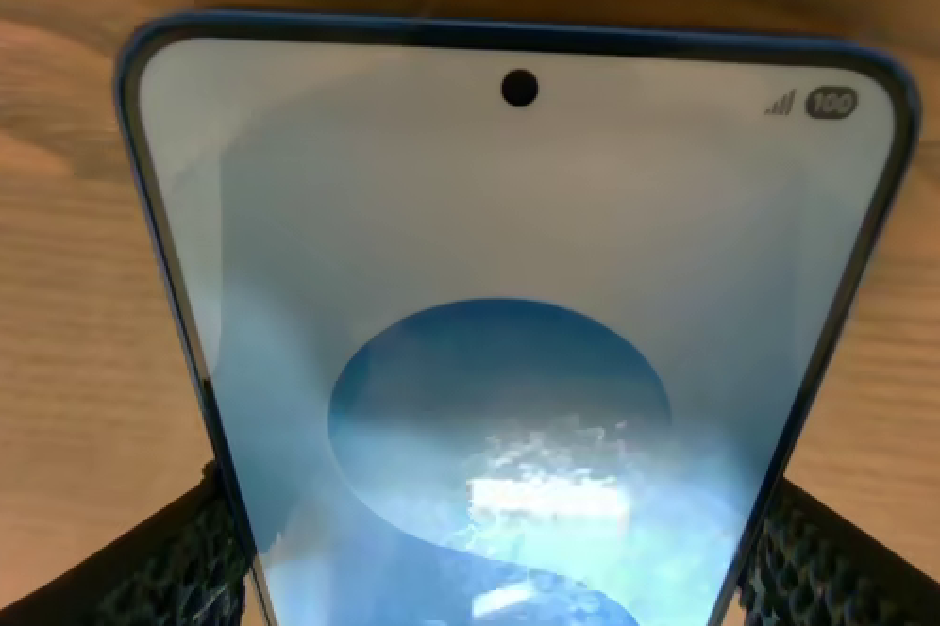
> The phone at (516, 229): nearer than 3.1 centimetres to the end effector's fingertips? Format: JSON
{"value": false}
